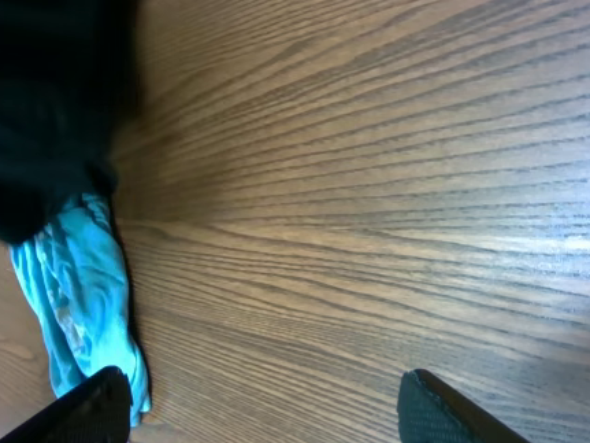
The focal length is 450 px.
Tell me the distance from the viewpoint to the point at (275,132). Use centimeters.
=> about 29.7 cm
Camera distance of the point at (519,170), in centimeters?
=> about 20.9 cm
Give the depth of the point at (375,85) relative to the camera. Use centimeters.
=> about 25.5 cm
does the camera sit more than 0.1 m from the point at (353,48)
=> yes
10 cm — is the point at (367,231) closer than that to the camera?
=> no
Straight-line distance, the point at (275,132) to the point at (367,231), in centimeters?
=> about 9.5 cm
